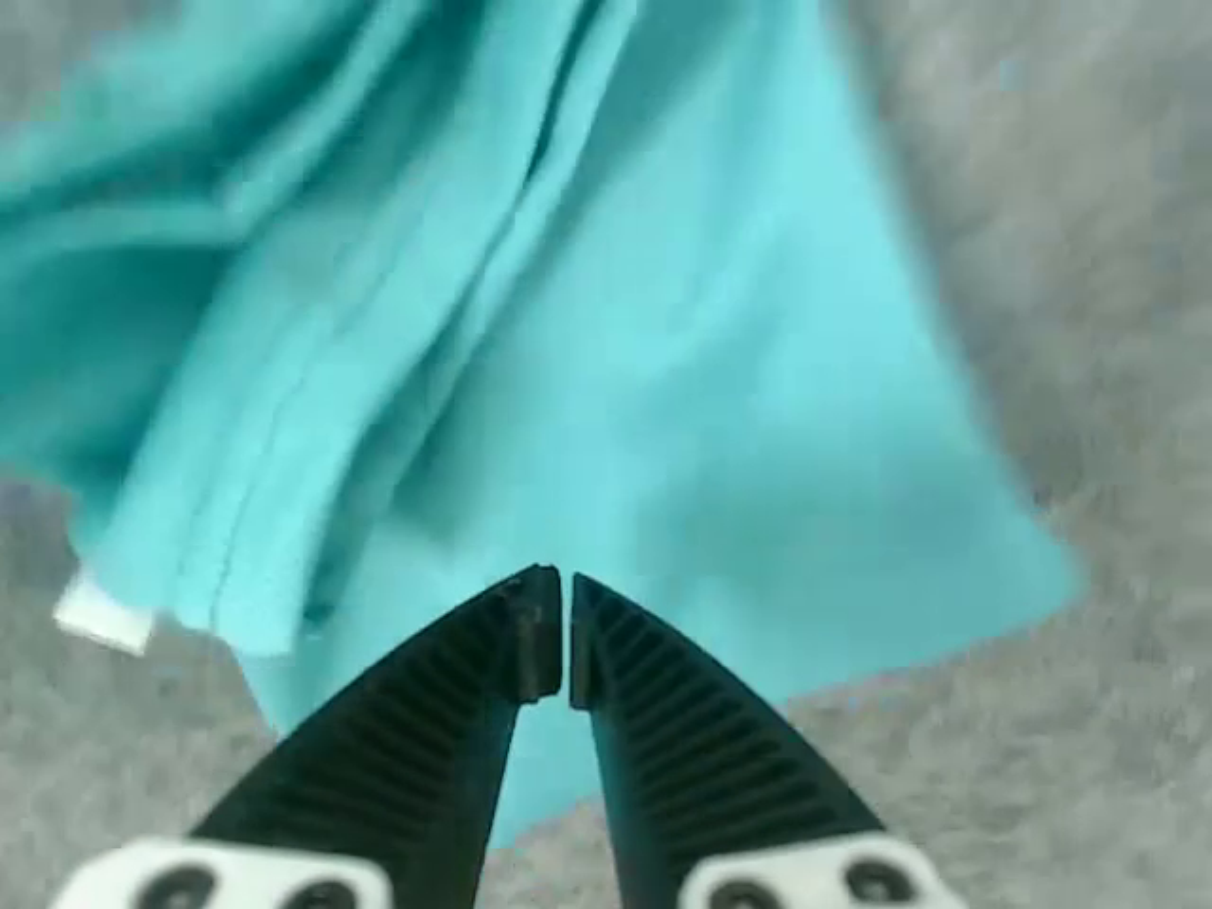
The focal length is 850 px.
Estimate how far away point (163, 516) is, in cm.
15.2
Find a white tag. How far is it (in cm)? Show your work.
Pixel: (89, 614)
Endpoints: (62, 595), (148, 638)
Size in pixels = √((148 - 62)² + (638 - 595)²) = 96 px
True size ≈ 1.9 cm
Depth = focal length · true size / size in pixels = 850 · 1.9 / 96 = 16.8 cm
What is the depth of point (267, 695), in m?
0.190
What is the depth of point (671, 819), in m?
0.086
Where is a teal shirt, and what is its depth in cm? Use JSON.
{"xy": [406, 302], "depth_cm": 14.9}
